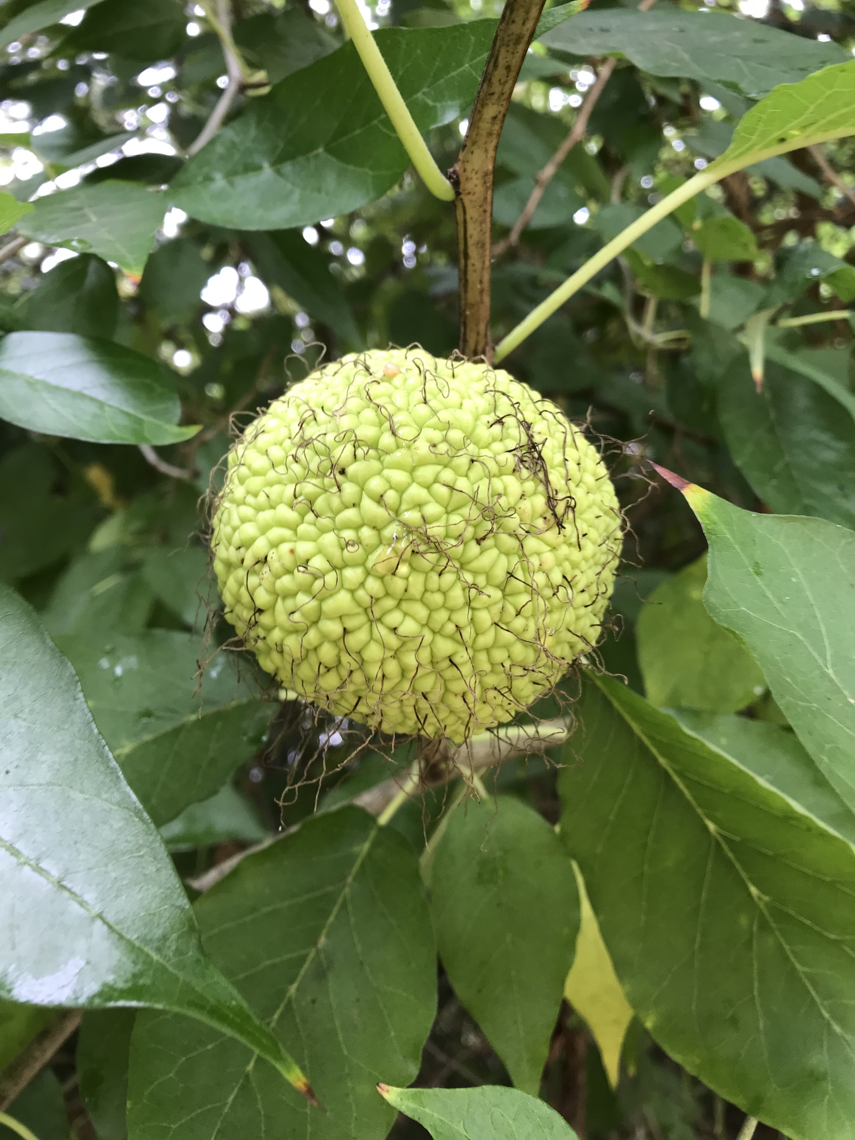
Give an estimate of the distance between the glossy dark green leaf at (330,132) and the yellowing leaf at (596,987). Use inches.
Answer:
10.6 in
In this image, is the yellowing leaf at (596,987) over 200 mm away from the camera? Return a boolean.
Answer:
true
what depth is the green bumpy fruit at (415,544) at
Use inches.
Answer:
8.9 in
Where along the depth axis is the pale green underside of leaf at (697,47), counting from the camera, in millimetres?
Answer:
282 mm
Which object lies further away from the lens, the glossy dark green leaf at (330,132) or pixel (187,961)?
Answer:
the glossy dark green leaf at (330,132)
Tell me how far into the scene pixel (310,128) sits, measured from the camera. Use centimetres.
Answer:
28.3 cm
